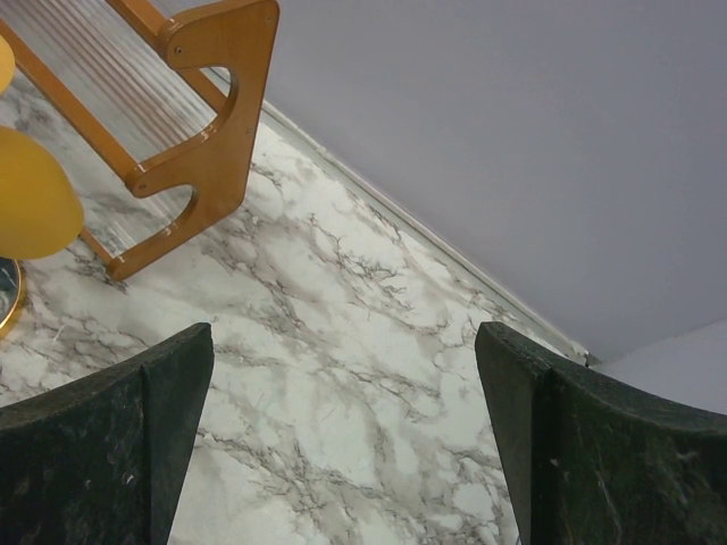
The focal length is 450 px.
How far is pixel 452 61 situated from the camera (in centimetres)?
51.2

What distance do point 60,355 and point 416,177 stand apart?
49.6 cm

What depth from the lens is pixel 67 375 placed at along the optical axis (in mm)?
458

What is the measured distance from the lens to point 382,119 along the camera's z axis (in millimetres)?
622

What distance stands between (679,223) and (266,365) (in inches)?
19.78

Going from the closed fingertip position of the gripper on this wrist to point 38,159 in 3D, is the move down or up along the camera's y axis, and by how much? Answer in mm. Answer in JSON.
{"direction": "up", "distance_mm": 101}

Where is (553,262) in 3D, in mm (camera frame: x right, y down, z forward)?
(268, -17, 636)

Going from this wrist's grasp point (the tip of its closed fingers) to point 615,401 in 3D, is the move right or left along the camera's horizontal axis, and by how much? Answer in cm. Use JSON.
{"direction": "right", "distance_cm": 5.2}

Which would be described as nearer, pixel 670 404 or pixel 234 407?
pixel 670 404

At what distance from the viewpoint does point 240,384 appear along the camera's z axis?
1.678ft

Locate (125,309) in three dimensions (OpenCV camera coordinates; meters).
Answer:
(-0.273, 0.039, 0.504)

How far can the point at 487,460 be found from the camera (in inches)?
22.59

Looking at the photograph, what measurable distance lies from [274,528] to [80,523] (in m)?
0.445

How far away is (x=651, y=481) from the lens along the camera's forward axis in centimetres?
6.2

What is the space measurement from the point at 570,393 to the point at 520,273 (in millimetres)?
626

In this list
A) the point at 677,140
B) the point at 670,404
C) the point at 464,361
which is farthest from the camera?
the point at 464,361

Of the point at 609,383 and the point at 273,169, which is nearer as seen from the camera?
the point at 609,383

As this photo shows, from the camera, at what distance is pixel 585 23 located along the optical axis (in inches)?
16.47

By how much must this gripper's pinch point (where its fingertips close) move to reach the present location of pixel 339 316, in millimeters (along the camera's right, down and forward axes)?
(-28, 36, 441)

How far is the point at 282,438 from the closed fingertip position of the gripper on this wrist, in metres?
0.400

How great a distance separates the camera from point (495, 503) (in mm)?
553

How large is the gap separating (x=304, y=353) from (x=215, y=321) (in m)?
0.114

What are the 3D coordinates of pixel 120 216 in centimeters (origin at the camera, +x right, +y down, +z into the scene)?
(-30.2, -7.2, 54.8)

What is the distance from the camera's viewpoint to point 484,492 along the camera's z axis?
0.553 metres

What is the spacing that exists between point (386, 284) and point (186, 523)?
14.55 inches

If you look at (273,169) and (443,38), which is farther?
(273,169)

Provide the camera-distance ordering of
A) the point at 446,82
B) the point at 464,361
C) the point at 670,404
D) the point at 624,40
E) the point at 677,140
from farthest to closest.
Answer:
the point at 464,361
the point at 446,82
the point at 677,140
the point at 624,40
the point at 670,404
